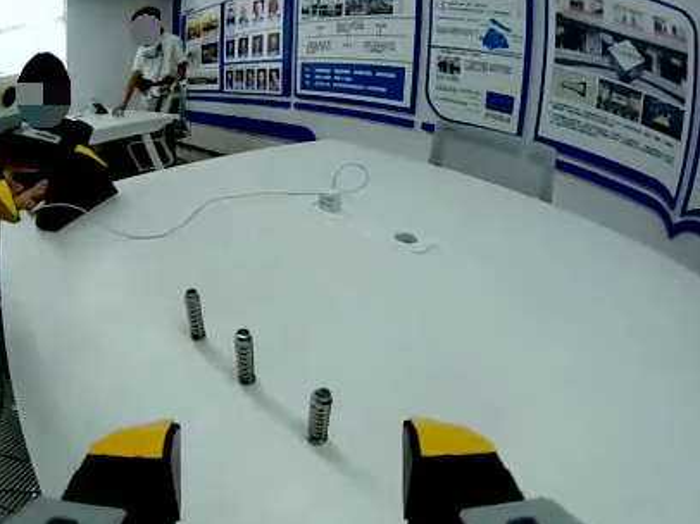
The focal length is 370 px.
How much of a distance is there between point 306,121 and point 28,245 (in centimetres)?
277.7

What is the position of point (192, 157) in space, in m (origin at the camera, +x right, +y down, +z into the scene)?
(-1.898, -1.285, 4.007)

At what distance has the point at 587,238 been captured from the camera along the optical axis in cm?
74.3

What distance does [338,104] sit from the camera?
8.773 feet

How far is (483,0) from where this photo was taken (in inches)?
66.01

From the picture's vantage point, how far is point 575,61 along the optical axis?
1.512 m

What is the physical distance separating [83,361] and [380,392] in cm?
29.8

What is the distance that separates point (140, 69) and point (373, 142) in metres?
1.997

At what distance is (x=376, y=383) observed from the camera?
328mm

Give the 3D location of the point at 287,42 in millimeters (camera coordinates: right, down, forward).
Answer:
(-488, -1924, 2729)

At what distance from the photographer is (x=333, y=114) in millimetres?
2748

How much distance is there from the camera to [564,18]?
4.682ft

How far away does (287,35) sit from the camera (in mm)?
2695

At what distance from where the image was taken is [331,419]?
11.29 inches

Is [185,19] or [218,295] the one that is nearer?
[218,295]

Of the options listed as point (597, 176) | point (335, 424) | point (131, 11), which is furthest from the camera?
point (131, 11)

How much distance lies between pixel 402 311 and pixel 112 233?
1.629 feet

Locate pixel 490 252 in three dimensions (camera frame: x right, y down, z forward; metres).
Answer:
(0.249, -0.015, 0.608)

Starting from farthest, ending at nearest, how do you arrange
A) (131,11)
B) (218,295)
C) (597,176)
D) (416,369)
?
(131,11), (597,176), (218,295), (416,369)

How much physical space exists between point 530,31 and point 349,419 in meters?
2.222

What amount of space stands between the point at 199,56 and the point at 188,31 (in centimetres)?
44.5

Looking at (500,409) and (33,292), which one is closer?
(500,409)
